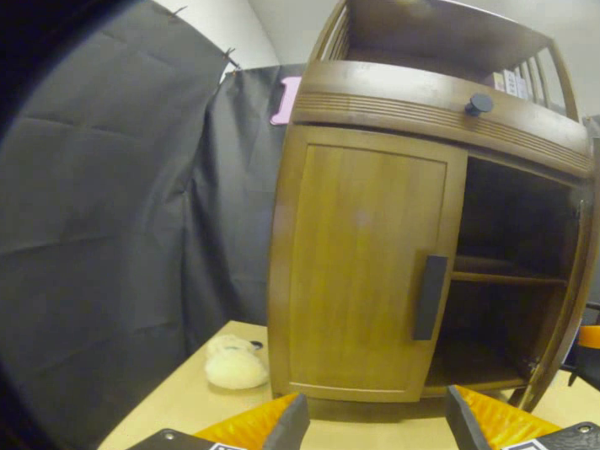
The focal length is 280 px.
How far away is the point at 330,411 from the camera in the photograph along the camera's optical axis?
1.447ft

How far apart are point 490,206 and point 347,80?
61.9 centimetres

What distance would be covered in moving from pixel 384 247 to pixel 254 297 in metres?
0.86

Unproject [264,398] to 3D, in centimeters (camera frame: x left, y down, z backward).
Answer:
(10.8, 42.3, -48.2)

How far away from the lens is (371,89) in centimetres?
38.7

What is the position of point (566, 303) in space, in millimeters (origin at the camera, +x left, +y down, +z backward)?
(-506, 160, -305)

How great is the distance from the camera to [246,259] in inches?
44.56

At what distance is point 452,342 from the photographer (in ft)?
1.94

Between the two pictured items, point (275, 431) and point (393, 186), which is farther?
point (393, 186)

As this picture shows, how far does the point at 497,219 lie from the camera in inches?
26.42

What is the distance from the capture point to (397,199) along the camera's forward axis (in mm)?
383

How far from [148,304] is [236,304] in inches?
15.85

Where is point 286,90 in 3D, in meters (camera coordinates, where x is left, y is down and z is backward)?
(0.112, -0.748, -1.182)

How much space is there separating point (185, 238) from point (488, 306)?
1.25 metres

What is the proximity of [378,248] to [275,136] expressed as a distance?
3.128 feet

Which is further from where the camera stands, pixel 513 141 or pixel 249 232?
pixel 249 232

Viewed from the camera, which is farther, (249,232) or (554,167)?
(249,232)

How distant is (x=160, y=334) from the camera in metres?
0.98

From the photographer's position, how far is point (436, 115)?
36.5 cm

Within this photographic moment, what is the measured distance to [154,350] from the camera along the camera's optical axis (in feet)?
3.04

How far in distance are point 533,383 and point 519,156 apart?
1.823 ft

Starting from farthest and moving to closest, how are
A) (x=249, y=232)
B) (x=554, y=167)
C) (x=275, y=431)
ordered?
1. (x=249, y=232)
2. (x=554, y=167)
3. (x=275, y=431)

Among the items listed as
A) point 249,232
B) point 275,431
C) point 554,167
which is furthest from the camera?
point 249,232
